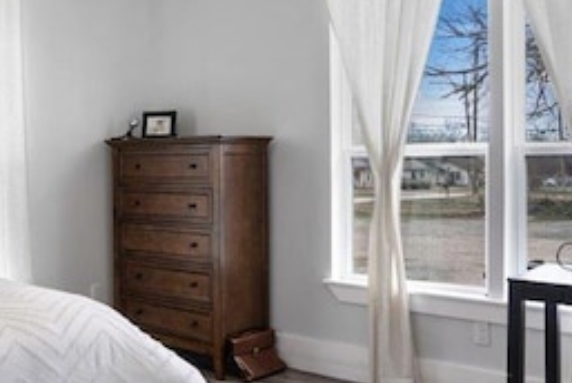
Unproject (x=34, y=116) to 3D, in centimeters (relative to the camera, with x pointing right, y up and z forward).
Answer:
(-140, 41, 397)

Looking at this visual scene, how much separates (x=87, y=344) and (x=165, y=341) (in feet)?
7.31

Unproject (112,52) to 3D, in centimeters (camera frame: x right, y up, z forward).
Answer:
(-107, 85, 442)

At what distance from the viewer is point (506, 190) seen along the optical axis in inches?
139

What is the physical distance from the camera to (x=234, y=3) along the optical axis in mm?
4318

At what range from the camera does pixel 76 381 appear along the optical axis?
6.06ft

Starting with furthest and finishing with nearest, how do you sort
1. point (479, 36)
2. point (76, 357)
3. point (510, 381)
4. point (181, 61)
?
point (181, 61), point (479, 36), point (510, 381), point (76, 357)

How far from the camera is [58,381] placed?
1805 millimetres

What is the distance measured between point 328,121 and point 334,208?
1.52 ft

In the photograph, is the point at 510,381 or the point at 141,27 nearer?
the point at 510,381

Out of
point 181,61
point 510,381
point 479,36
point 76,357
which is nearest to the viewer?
point 76,357

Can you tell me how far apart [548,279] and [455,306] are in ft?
2.98

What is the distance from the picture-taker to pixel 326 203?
4035 mm

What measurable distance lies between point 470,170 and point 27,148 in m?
2.29

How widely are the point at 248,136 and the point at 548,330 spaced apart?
181cm

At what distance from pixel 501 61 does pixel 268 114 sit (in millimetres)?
1293

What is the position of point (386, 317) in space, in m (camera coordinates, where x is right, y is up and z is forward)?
(0.47, -0.61, 3.71)

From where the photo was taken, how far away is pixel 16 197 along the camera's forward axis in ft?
12.4

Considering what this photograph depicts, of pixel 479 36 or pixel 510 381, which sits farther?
pixel 479 36

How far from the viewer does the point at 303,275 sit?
413cm

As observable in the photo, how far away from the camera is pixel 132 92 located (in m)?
4.56

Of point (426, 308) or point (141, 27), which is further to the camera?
point (141, 27)

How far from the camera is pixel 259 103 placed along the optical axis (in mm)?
4249
